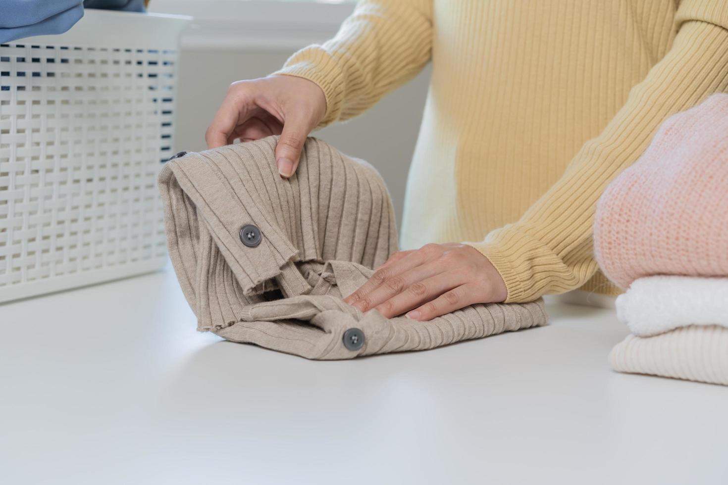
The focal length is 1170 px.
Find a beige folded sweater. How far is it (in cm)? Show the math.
Pixel: (298, 253)
Edge pixels: (162, 192), (543, 323)
Apparent size = √((543 − 162)² + (323 − 192)²) = 403 px
True size ≈ 38.0 cm
Distance from the camera = focal length × true size ÷ apparent size = 1170 × 38.0 ÷ 403 = 110.3 cm
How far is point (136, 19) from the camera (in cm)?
132.4
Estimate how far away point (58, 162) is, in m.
1.277
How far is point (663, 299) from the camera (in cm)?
96.2
